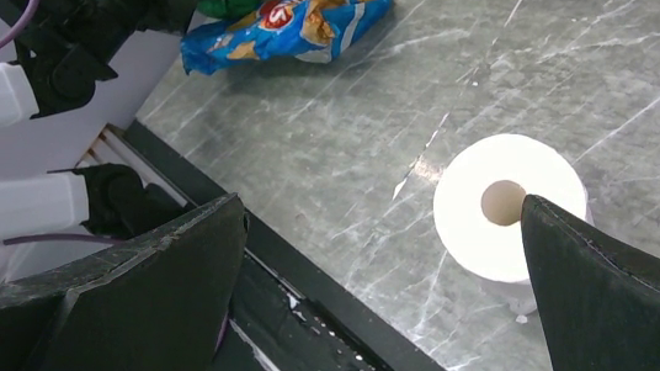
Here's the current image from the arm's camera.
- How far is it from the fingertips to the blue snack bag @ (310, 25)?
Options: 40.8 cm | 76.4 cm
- 40.8 cm
